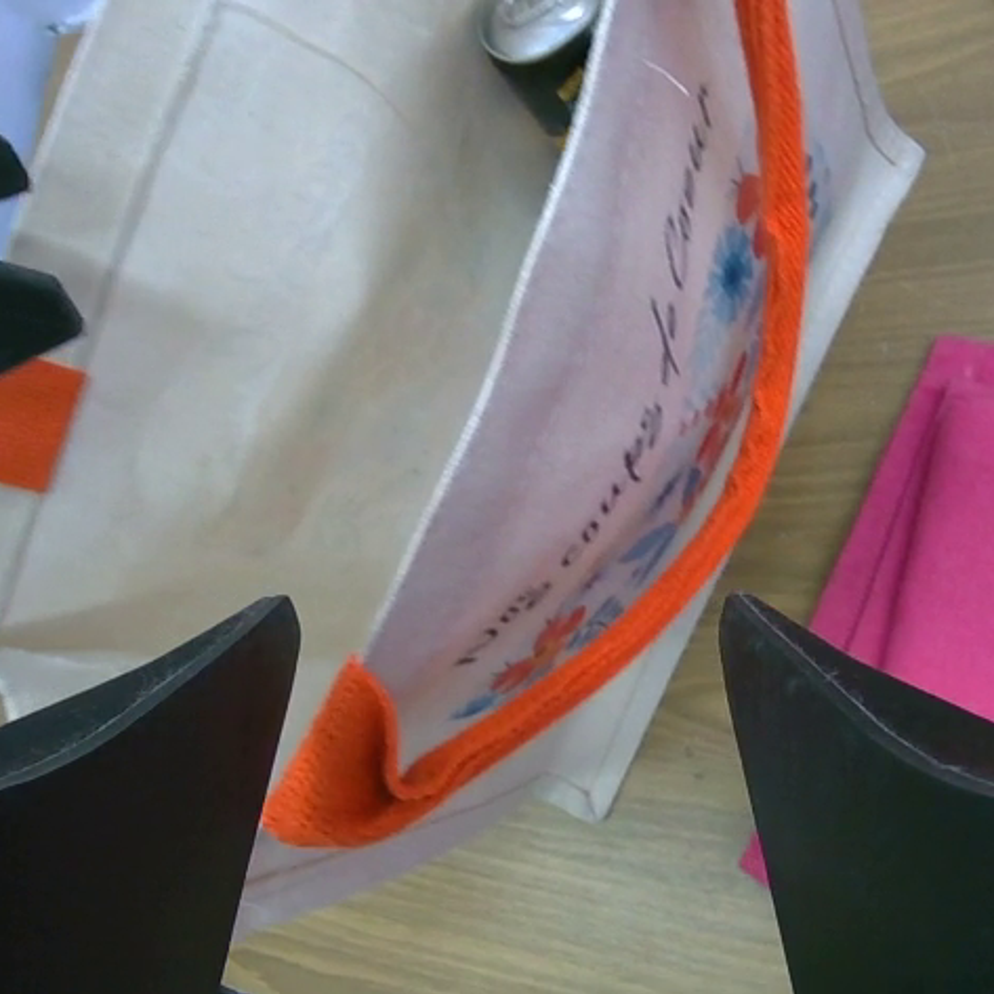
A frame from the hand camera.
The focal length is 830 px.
After spinning the image half a turn, is the canvas bag near (324, 415) on the right-hand side?
Answer:
Yes.
If this photo were flipped left-to-right, on which side would the canvas bag near (324, 415) appear, right or left?
Answer:
Right.
